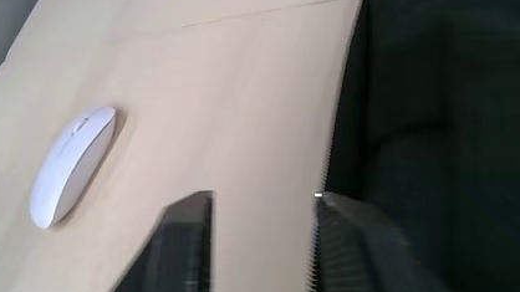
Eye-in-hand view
A ruler laid along the mouse would read about 10.9 cm.
The mouse is at a depth of 37.0 cm.
